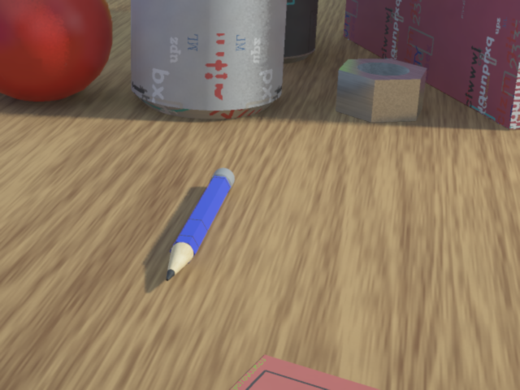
### How far away from the viewer does the pencil at x=200, y=221 sit? Give it in cm. Return JSON.
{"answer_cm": 31.9}

### Can you measure the spot at x=121, y=32 to the nut at x=380, y=90? Give it in cm. Return JSON.
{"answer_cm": 21.4}

### i need the depth for the nut at x=380, y=90
Give it in cm. Return JSON.
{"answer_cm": 44.9}

### Judging by depth only, is the spot at x=338, y=5 nearer to the viewer than the spot at x=114, y=93? Return JSON.
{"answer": false}

### At what distance from the camera does the spot at x=275, y=366 appear? Give it in cm. Return JSON.
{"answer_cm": 20.0}

### The spot at x=114, y=93 to the pencil at x=200, y=221, how far? Give it in cm. Return JSON.
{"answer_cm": 17.7}

### What depth does the camera see the spot at x=121, y=32 at? Give it in cm. Return JSON.
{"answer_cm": 60.3}

### Between the spot at x=338, y=5 and the spot at x=183, y=63, how far is it? Give it in cm. Return JSON.
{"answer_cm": 31.1}

